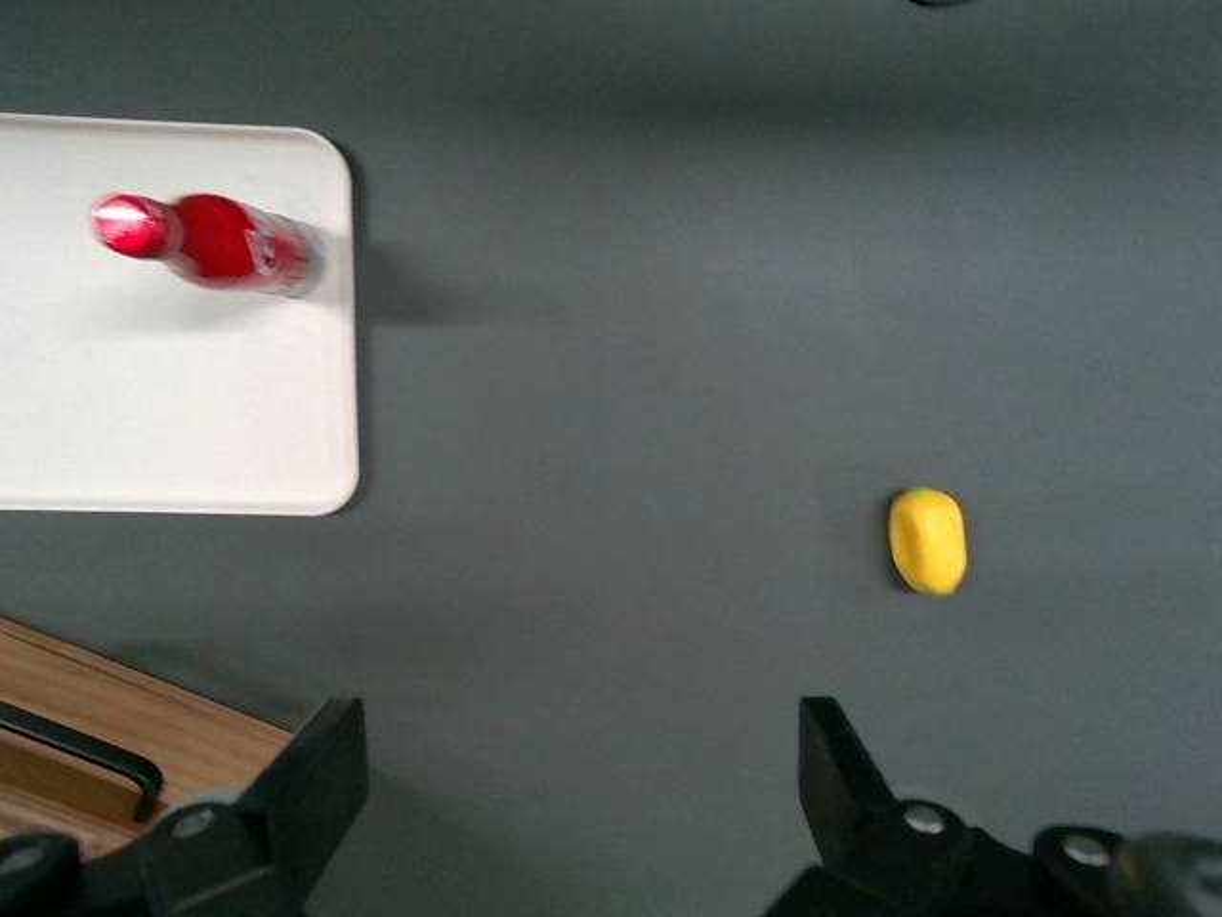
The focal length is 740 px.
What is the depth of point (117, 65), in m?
0.483
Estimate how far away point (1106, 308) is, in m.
0.554
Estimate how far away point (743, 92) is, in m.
0.510
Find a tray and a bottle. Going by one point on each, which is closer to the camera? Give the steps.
Tray: pixel (159, 392), depth: about 52.0 cm
Bottle: pixel (214, 239), depth: about 37.8 cm
Comparison: 37.8 < 52.0
Closer to the camera: bottle
